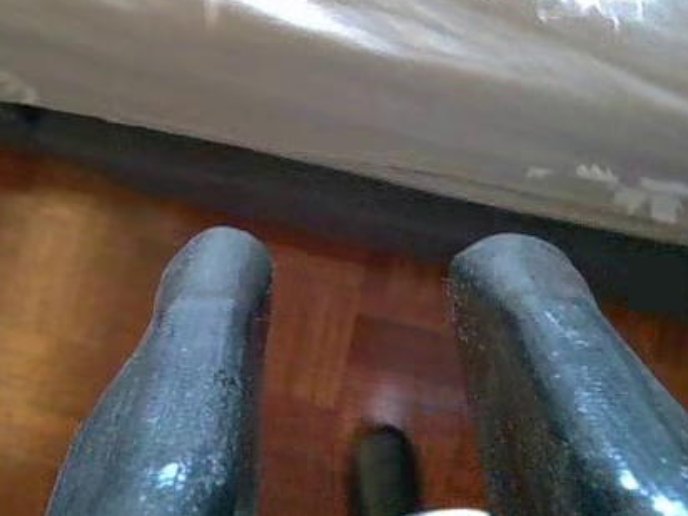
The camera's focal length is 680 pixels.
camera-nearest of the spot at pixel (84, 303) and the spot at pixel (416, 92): The spot at pixel (416, 92)
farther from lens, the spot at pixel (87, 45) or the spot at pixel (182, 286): The spot at pixel (87, 45)
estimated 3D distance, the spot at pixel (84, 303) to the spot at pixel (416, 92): 19.9 inches
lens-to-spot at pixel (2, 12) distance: 15.4 inches
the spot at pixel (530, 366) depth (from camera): 2.8 inches
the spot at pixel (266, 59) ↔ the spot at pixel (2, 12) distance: 6.6 inches
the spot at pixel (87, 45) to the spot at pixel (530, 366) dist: 15.7 inches
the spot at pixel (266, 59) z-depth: 14.7 inches
